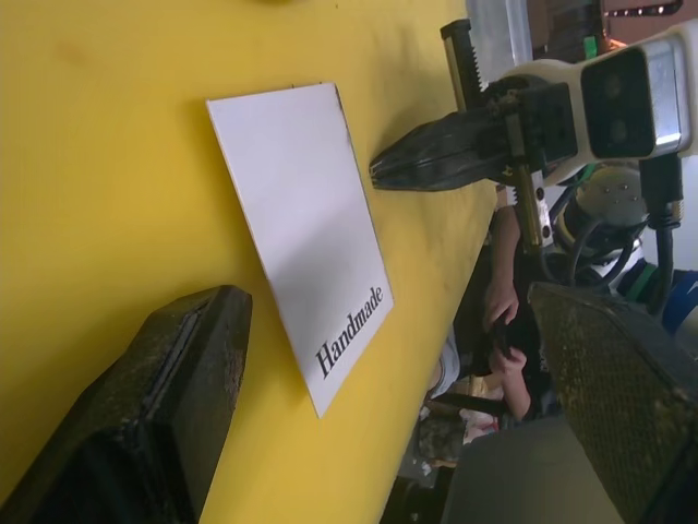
The point at (647, 401) is how far from the camera (cm)? 6.3 centimeters.
From where this photo was taken, how far away is the point at (265, 74) (cm)? 12.2 centimeters.
I need the depth offset of the point at (347, 245) relative to the point at (269, 418), please. Measure in cm. 3.2 centimeters.
The point at (29, 370) or the point at (300, 355): which one is farther away from the camera? The point at (300, 355).
If you stretched a string from the point at (347, 245) straight to the point at (647, 401), how long would it be (cm)? 9.4 centimeters.
does the point at (62, 96) sit further than 10 centimeters away from the lens Nope.
Length of the straight line joining the point at (62, 96) and the point at (300, 355) (cm)? 7.5 centimeters.
Estimate the real-world distance between the point at (29, 370) and the point at (265, 74). Measure in cm. 9.3 centimeters.
